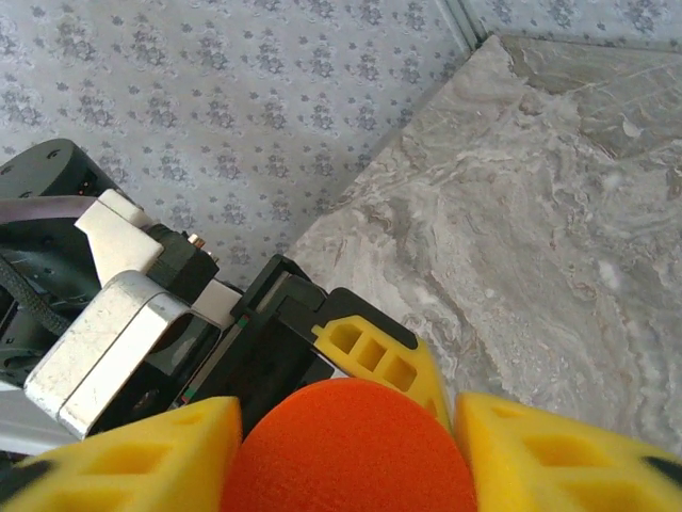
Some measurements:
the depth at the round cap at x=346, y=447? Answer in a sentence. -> The depth is 3.0 inches.
